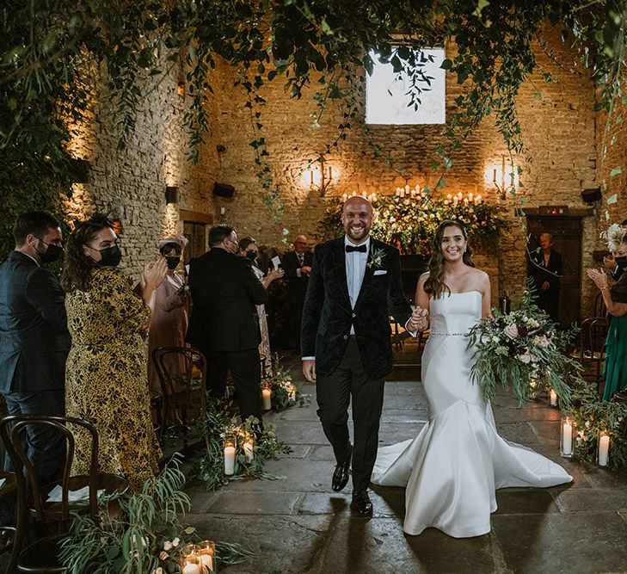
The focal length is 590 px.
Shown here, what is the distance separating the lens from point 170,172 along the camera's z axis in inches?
371

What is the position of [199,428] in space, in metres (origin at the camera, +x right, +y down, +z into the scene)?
(-0.82, 1.02, 4.23)

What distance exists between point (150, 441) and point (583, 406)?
10.1 ft

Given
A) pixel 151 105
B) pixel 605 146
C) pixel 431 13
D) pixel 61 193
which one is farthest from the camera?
pixel 151 105

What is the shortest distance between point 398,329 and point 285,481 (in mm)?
5970

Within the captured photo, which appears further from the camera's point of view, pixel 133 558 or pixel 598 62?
pixel 598 62

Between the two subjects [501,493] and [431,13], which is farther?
[501,493]

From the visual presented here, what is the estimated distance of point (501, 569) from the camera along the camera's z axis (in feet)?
8.96

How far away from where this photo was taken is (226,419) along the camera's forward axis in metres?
4.36

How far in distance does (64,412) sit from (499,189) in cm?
987

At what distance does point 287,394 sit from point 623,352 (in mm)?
3096

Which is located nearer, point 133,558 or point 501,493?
point 133,558

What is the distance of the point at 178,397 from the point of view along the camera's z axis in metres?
5.50

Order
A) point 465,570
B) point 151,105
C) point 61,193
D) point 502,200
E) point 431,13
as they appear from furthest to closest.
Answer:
point 502,200
point 151,105
point 61,193
point 465,570
point 431,13

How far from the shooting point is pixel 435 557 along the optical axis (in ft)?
9.39

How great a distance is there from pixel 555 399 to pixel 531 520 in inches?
107

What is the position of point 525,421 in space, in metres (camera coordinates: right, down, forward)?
(1.93, 1.22, 5.31)

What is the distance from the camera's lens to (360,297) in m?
3.42

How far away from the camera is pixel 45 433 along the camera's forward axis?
334 cm

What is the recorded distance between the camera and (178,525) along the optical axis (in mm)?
2742

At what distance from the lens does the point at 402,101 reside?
11.9 m

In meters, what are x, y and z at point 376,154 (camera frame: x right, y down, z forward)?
(0.44, -0.93, 4.11)

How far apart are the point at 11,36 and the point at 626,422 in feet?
14.9
